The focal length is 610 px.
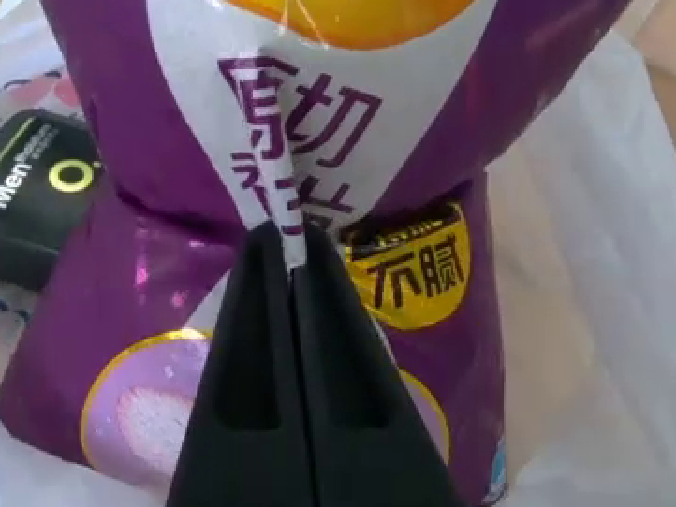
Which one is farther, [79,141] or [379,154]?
[79,141]

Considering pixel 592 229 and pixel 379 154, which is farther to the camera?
pixel 592 229

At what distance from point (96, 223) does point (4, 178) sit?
0.103 meters

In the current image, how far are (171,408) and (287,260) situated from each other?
0.142 feet

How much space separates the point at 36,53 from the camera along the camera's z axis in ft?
0.796

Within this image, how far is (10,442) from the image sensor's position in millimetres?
125

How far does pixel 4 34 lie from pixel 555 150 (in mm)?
223

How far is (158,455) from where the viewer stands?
0.411 ft

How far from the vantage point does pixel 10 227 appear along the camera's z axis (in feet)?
0.635

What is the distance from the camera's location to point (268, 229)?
109 mm

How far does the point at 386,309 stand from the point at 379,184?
0.028 m

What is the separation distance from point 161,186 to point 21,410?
7.0cm

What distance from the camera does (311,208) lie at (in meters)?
0.113

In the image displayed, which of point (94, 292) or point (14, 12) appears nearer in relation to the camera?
point (94, 292)

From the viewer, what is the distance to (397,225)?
0.124 m

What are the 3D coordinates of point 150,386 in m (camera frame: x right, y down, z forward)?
(-0.039, 0.028, 0.122)

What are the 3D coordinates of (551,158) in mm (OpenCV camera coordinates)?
(76, -35, 239)

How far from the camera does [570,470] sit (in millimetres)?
183

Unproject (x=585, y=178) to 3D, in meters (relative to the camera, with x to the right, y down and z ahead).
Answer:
(0.085, -0.026, 0.231)

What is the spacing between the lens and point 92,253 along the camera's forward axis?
128 mm
